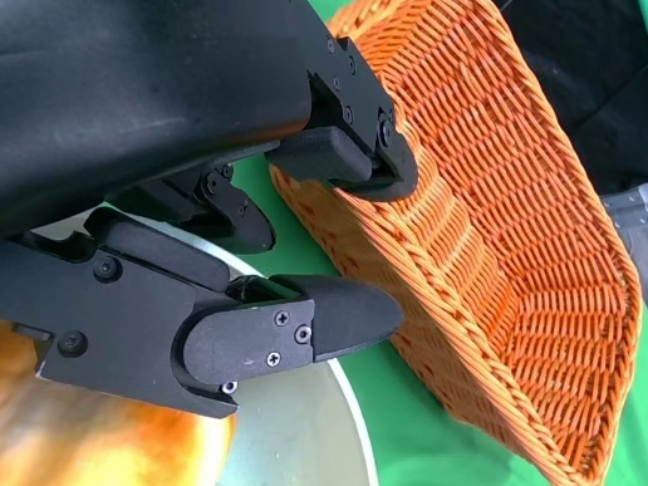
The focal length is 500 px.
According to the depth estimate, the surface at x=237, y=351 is 9.6 cm from the camera.
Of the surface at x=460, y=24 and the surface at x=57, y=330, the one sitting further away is the surface at x=460, y=24.
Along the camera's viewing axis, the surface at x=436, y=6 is 31.0 cm out.
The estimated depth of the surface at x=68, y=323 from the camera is 7.8 cm.
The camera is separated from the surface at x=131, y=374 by 8.5 cm.
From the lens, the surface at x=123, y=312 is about 8.4 cm away.
